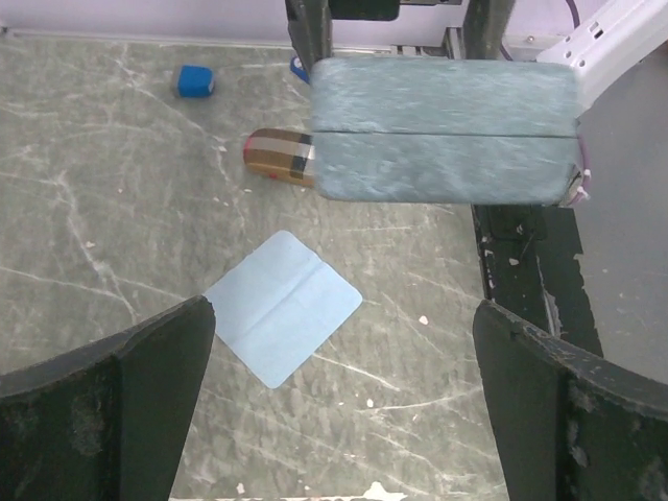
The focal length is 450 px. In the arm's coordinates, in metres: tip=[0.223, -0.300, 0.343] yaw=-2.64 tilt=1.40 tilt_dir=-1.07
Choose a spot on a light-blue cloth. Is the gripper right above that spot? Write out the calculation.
Light-blue cloth: pixel (281, 297)
Going straight down, the gripper lands at: (332, 437)
Error right in the image: about -0.063 m
Error up in the image: about 0.142 m
Image right, in the arm's axes = (cos(yaw), sin(yaw)) = (cos(-2.64), sin(-2.64)) = (-0.877, -0.481)
Image up, in the arm's axes = (-sin(yaw), cos(yaw)) = (0.481, -0.877)
Move = error right * image right + error up * image up = -0.063 * (-0.877, -0.481) + 0.142 * (0.481, -0.877) = (0.124, -0.094) m
Goal = tip + move = (0.223, -0.300) + (0.124, -0.094) = (0.347, -0.394) m
Length of the move = sqrt(0.124^2 + (-0.094)^2) = 0.156 m
Lined up (within 0.02 m)? 0.156 >= 0.02, so no
